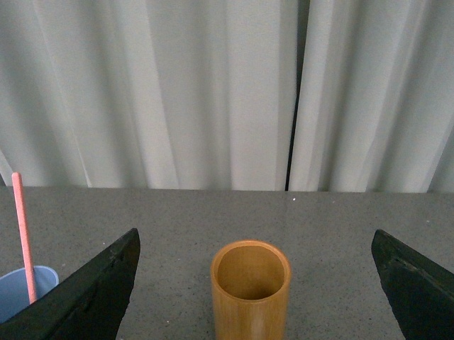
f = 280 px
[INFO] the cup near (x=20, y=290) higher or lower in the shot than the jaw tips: Lower
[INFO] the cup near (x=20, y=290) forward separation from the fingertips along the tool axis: 5.1 inches
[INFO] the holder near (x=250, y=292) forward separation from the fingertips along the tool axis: 5.7 inches
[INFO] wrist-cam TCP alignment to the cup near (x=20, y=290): 9.5 inches left; 8.0 inches down
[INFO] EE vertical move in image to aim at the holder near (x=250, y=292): Down
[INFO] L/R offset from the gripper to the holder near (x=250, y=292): 0.8 inches right
